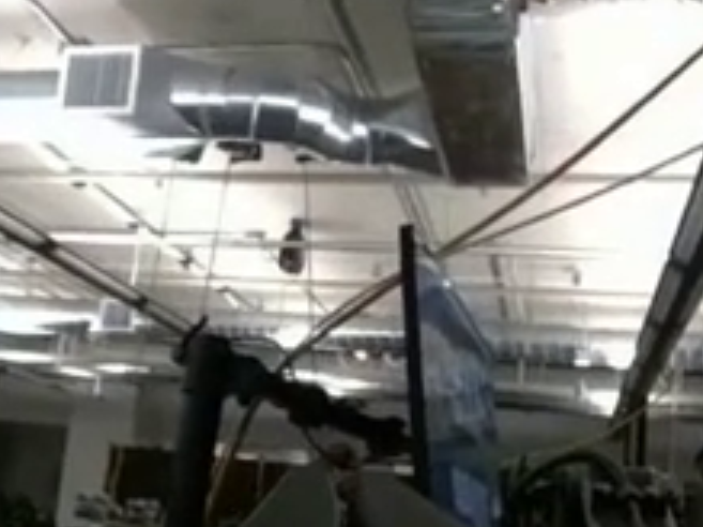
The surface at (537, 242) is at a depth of 4.991 meters.
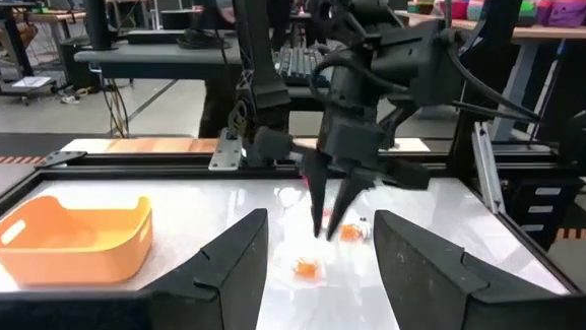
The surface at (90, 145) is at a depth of 0.648 meters.
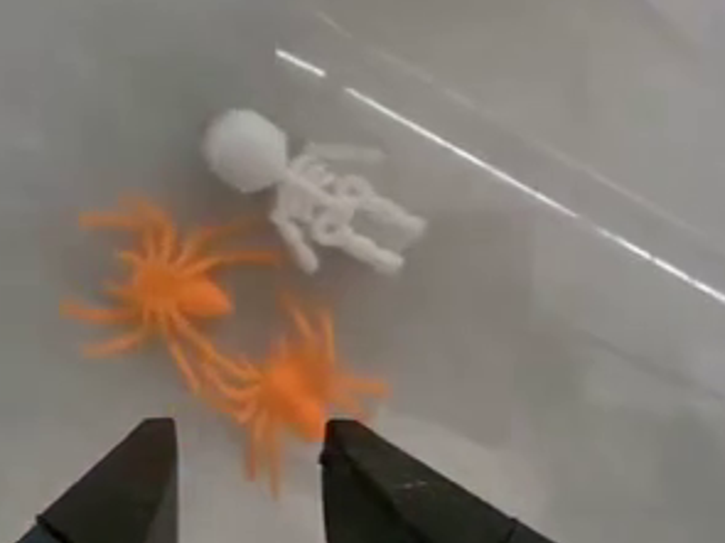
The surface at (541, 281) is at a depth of 0.139 meters.
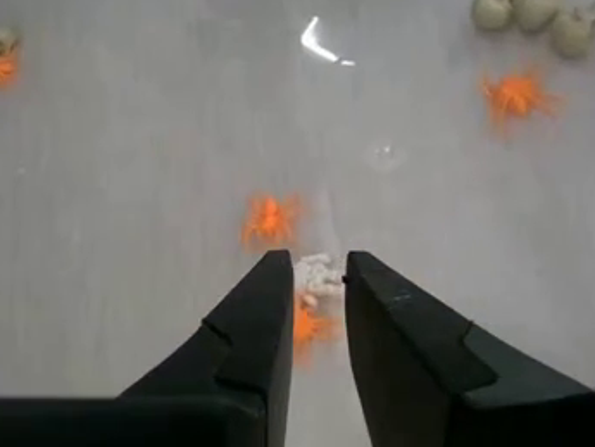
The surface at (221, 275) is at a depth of 0.245 meters.
